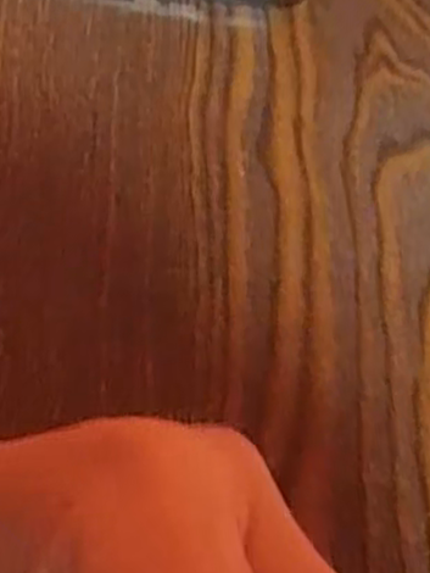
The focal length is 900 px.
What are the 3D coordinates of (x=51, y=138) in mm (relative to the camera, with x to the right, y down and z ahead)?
(-53, -48, 292)

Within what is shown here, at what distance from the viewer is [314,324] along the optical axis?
10.01 inches

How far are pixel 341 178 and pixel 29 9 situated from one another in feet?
0.410

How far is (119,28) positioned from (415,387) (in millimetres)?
163

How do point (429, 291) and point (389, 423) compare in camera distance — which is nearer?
point (389, 423)

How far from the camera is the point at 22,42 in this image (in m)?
0.307

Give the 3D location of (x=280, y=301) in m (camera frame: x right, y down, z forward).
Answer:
(0.018, 0.004, 0.259)

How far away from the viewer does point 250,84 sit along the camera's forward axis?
1.001 ft

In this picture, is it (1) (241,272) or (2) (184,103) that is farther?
(2) (184,103)

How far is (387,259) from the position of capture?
26.7 cm

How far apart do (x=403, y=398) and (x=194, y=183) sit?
0.302ft

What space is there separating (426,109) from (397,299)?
7.9 centimetres

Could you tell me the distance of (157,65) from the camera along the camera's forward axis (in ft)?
1.006

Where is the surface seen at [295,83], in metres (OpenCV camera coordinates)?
(0.027, -0.068, 0.308)

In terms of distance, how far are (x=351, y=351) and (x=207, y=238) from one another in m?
0.056

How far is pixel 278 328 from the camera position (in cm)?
25.5

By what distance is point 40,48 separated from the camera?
1.008 feet

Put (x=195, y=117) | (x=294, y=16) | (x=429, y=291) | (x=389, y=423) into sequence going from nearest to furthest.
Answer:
(x=389, y=423), (x=429, y=291), (x=195, y=117), (x=294, y=16)

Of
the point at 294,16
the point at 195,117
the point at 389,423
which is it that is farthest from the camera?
the point at 294,16

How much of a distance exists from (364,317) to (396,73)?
101 mm

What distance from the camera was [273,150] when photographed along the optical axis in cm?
28.8

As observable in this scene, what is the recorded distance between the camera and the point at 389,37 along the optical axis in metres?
0.321

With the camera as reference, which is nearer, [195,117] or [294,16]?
[195,117]
